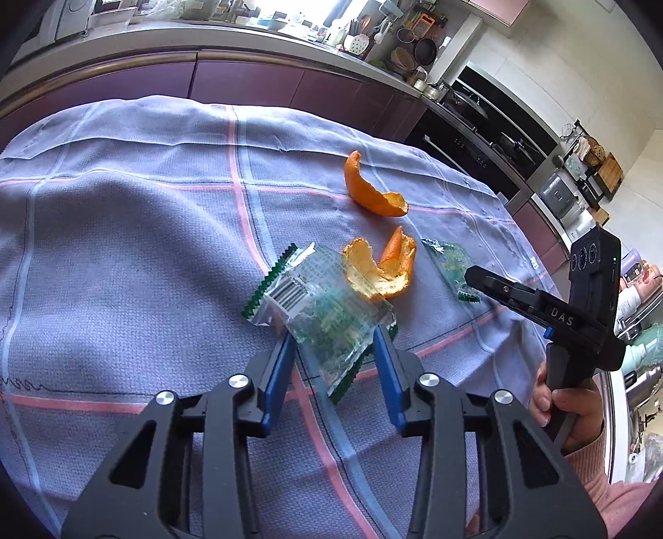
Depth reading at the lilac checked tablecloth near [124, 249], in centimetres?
10.7
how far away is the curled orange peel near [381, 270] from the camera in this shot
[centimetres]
18.6
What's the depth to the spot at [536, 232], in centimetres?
120.8
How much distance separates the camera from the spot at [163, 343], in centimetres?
9.6
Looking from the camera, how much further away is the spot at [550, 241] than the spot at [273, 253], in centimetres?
100.7
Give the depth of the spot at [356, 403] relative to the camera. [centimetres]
12.3
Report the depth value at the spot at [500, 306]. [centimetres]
25.4
